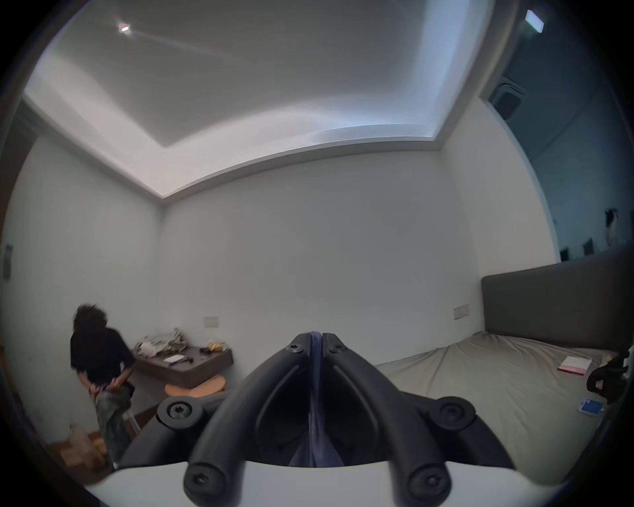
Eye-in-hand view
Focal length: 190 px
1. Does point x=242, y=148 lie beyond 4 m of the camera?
No.
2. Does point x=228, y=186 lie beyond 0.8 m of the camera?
Yes.
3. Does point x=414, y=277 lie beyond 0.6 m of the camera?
Yes.
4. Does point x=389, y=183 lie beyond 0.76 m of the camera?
Yes.
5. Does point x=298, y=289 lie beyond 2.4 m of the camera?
No.
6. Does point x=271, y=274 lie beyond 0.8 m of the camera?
Yes.
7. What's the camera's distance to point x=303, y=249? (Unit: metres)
1.49
